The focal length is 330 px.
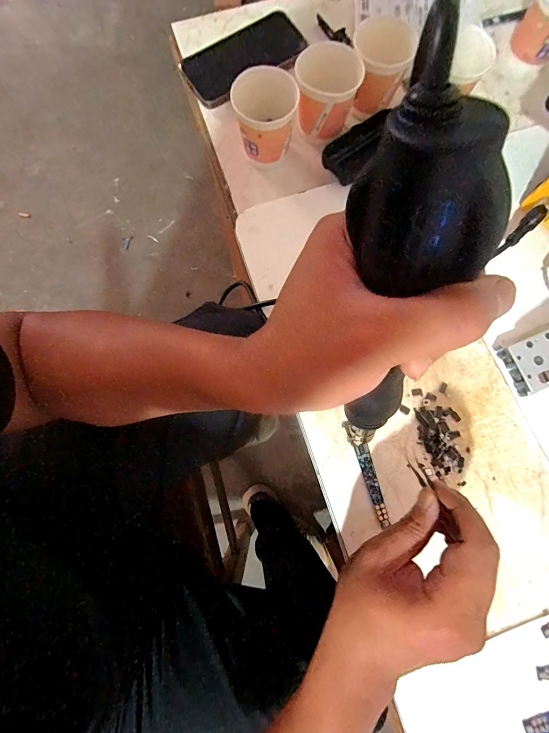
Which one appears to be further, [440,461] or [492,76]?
[492,76]

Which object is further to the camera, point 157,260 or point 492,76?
point 157,260

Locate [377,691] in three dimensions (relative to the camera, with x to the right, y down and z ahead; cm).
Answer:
(6.7, 21.0, 21.6)

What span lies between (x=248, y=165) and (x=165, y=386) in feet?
1.062

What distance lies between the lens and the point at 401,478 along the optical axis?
0.330m

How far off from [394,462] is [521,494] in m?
0.126

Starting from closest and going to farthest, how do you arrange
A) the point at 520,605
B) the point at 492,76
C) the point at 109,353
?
the point at 109,353 < the point at 520,605 < the point at 492,76

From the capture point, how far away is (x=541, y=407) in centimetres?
34.5

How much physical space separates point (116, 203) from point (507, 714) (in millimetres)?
1421

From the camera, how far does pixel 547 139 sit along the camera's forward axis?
0.409m

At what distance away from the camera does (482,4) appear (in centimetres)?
46.3

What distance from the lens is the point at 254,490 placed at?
37.13 inches

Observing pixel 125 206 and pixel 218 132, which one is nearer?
pixel 218 132

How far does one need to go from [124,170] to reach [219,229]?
0.440 m

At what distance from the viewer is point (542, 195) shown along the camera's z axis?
1.180 ft

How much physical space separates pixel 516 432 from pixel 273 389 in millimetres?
306

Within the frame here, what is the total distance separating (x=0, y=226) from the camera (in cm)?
113.2

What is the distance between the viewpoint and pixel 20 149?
120.8 cm

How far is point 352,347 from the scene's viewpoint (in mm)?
127

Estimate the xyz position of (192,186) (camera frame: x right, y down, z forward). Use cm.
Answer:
(-28.2, -62.3, 115.8)

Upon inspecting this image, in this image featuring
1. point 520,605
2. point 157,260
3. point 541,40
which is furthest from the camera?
point 157,260

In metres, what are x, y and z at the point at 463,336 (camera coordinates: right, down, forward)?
(0.065, -0.010, 0.116)

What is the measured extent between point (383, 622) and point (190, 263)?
107.3 centimetres
